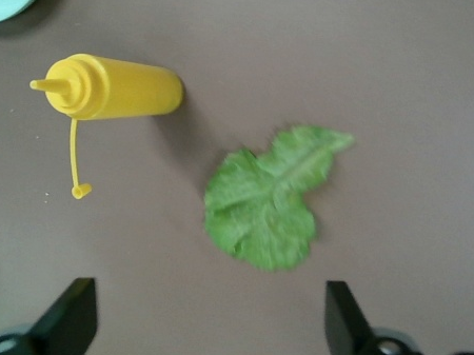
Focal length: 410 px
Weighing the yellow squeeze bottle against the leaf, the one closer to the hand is the yellow squeeze bottle.
